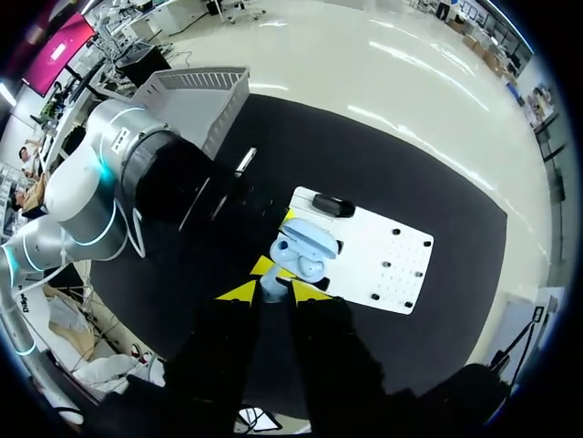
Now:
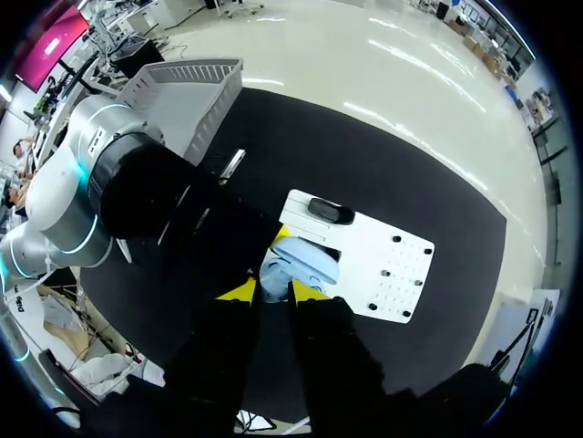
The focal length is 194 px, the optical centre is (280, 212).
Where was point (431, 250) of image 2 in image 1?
[430, 243]
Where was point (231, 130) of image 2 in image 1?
[240, 134]
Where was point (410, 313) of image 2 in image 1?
[412, 304]
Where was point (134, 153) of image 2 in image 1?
[166, 148]
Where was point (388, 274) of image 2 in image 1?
[389, 265]
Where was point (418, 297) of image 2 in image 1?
[419, 288]
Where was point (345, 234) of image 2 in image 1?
[347, 226]
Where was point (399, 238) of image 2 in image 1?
[398, 231]
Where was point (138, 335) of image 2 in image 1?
[146, 331]
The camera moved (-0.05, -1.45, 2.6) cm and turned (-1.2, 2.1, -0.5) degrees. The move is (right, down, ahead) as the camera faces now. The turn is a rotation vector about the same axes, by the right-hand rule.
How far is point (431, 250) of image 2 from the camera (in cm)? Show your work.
Same point in image 1: (430, 243)
Lens distortion: too large to triangulate
Estimated depth ≈ 26.8 cm
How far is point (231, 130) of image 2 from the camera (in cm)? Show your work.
Same point in image 1: (240, 134)
Lens distortion: too large to triangulate
Estimated depth ≈ 33.8 cm
